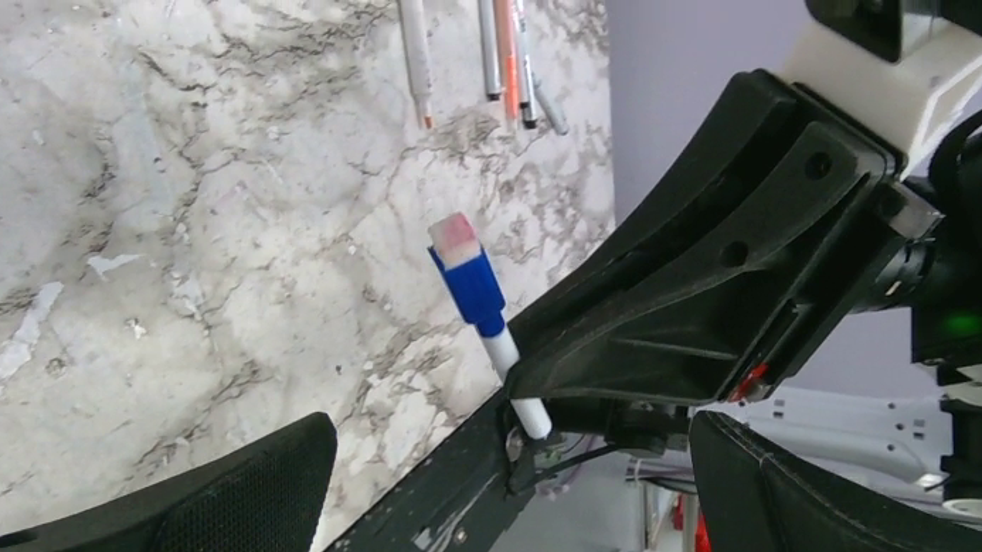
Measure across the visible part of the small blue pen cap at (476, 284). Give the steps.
Actual size: about 1.2 cm
Opposite edges: (453, 296), (495, 275)
Size in the image = sqrt((495 - 453)^2 + (296 - 275)^2) = 47 px
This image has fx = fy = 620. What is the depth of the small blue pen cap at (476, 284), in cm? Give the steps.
Depth = focal length * actual size / size in the image = 620 * 1.2 / 47 = 15.8 cm
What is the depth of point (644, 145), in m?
0.761
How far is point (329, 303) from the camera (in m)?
0.325
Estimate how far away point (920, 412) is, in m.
0.474
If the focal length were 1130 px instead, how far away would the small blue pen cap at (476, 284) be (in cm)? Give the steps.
Depth = focal length * actual size / size in the image = 1130 * 1.2 / 47 = 28.9 cm
